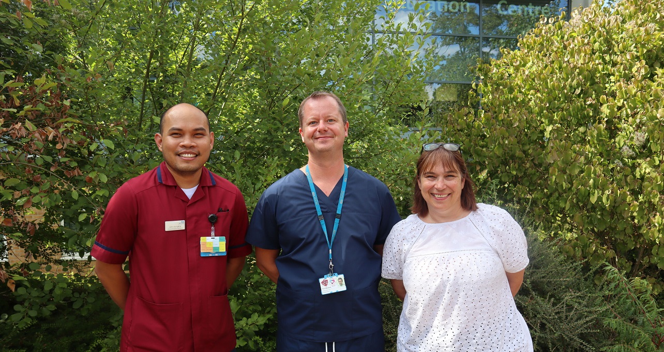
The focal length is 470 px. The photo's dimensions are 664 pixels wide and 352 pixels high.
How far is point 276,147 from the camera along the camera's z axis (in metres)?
3.54

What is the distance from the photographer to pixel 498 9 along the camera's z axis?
11281 millimetres

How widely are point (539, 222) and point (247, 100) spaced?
2.88m

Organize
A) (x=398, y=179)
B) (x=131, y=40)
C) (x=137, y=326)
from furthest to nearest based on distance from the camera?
(x=398, y=179)
(x=131, y=40)
(x=137, y=326)

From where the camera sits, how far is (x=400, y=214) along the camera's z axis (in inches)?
165

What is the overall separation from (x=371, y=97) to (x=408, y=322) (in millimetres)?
2074

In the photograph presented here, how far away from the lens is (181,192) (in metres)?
2.28

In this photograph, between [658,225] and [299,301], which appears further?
[658,225]

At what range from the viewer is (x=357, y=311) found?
2.35 meters

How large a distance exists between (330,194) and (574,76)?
2.87 m

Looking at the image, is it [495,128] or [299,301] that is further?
[495,128]

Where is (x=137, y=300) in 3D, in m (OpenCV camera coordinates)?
(-0.91, 0.58, 2.21)

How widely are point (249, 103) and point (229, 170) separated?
0.54 meters

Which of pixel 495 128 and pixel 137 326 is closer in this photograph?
pixel 137 326

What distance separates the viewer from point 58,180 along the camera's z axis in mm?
2893

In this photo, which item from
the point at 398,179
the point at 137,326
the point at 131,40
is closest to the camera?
the point at 137,326

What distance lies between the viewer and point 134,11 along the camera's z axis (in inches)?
131

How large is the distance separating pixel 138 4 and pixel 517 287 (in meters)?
3.04

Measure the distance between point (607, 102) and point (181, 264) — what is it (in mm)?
3678

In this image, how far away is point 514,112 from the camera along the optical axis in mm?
4391

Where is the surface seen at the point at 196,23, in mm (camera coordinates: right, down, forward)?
(-946, -1064, 3293)

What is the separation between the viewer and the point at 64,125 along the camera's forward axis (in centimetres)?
266

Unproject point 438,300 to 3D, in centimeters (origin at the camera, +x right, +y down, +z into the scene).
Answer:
(48, 57, 214)
